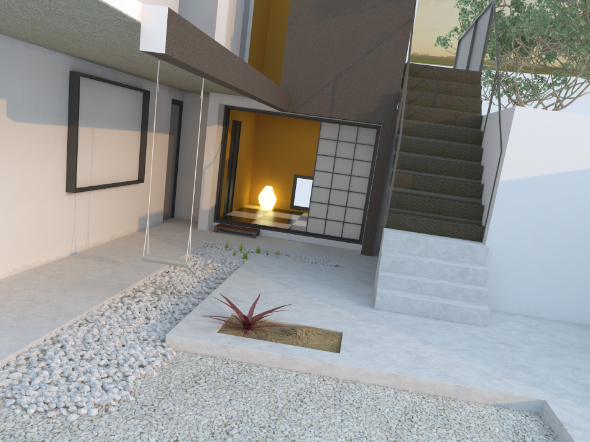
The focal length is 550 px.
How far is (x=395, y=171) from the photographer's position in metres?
6.35

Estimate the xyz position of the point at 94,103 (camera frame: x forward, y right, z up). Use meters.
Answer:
(6.55, -2.33, 1.35)

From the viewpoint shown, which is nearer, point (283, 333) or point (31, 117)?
point (283, 333)

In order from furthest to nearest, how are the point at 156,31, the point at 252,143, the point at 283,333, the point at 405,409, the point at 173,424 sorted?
the point at 252,143
the point at 283,333
the point at 405,409
the point at 156,31
the point at 173,424

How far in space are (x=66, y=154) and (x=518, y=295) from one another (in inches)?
208

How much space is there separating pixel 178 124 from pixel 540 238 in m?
6.21

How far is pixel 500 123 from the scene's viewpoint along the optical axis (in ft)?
21.3

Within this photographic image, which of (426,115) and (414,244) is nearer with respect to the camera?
(414,244)

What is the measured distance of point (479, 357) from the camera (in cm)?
460

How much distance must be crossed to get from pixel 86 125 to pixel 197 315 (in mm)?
2965

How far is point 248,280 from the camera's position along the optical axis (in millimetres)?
6130

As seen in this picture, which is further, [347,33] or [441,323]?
[347,33]

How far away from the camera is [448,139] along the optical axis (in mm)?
7437

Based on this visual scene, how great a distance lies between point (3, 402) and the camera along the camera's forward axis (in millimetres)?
3130

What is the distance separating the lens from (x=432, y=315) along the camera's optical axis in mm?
5573

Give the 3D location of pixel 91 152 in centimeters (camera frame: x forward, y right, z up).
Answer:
(660, -240, 80)

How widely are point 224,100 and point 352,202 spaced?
2616 mm

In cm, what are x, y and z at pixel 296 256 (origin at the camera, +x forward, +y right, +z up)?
(806, 3, -52)

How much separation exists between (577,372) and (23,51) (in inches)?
223

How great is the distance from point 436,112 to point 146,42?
514 centimetres

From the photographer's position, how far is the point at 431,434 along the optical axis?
338 cm

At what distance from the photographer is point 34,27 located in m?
4.13

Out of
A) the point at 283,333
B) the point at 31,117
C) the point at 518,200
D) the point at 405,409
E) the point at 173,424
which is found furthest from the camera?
the point at 518,200
